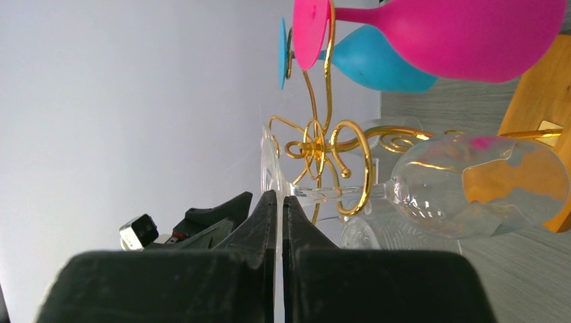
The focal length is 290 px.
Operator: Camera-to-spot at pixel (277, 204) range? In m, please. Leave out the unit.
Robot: 0.118
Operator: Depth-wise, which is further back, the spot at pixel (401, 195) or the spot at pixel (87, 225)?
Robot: spot at pixel (87, 225)
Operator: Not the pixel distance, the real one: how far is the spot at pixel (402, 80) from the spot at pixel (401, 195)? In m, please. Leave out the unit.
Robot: 0.174
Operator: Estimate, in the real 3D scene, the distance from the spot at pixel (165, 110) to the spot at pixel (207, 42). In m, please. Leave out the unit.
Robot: 0.187
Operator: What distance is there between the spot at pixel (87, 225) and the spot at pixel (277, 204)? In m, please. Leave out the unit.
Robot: 0.757
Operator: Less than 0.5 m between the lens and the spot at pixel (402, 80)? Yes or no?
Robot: yes
